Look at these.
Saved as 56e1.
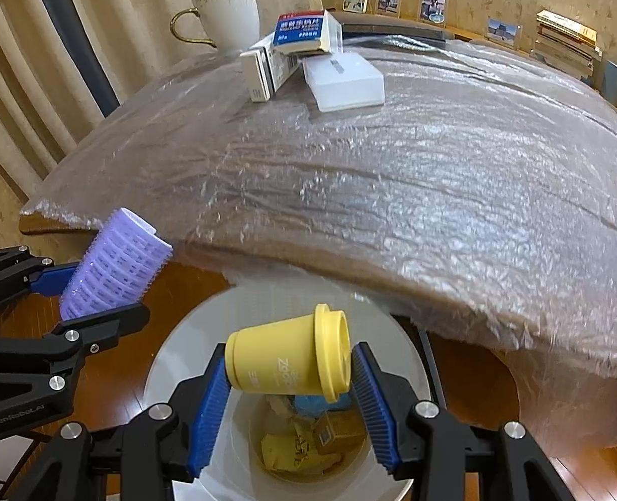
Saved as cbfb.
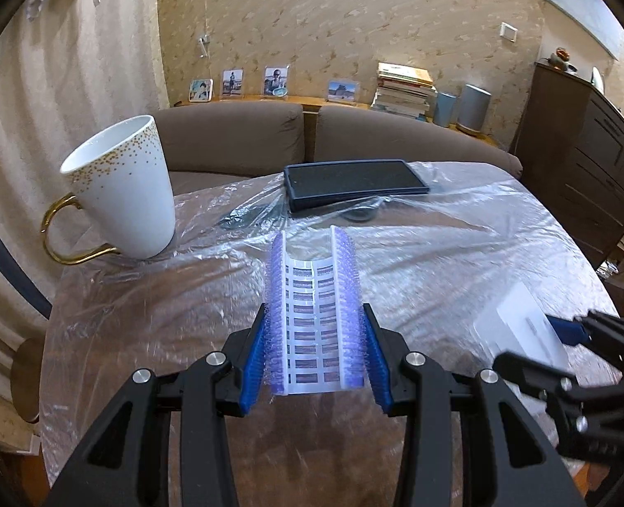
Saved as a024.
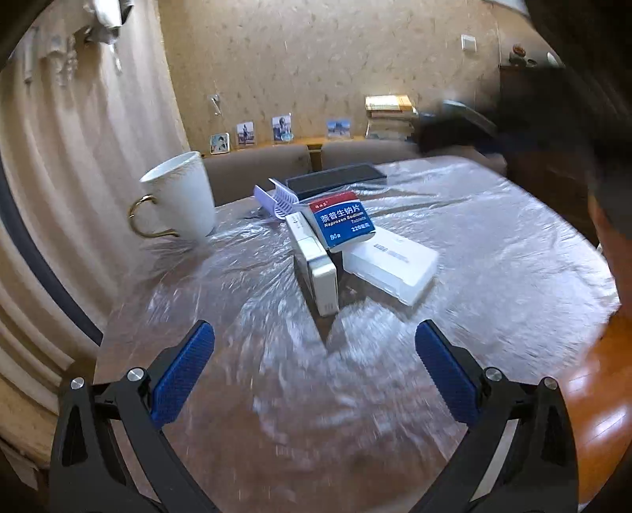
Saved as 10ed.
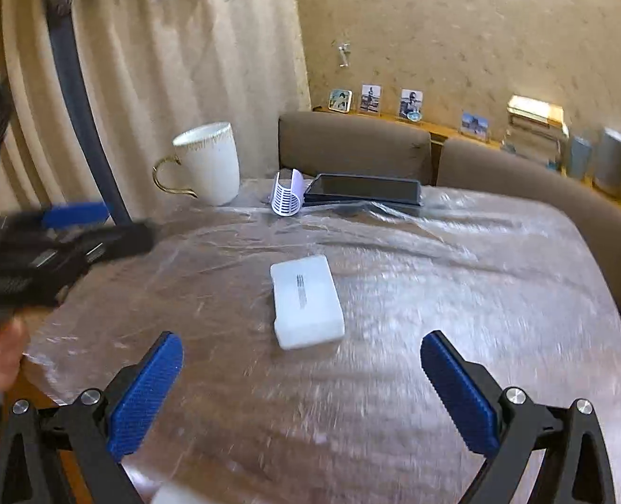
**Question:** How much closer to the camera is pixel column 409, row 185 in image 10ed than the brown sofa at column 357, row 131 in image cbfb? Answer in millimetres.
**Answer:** 529 mm

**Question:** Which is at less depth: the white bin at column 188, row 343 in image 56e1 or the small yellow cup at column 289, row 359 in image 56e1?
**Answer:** the small yellow cup

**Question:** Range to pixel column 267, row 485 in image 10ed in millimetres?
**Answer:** 146 mm

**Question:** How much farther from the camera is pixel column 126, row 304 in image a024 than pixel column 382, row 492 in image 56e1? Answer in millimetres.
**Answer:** 51 mm

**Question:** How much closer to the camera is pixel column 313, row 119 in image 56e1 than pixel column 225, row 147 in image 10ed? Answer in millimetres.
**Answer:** 169 mm

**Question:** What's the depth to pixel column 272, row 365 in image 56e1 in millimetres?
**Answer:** 92 mm

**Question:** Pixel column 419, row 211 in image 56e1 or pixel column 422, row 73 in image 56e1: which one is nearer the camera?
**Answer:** pixel column 419, row 211 in image 56e1

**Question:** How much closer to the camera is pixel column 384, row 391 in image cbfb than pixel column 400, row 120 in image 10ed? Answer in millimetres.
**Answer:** 1221 mm

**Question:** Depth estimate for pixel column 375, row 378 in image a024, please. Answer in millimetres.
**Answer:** 155 mm

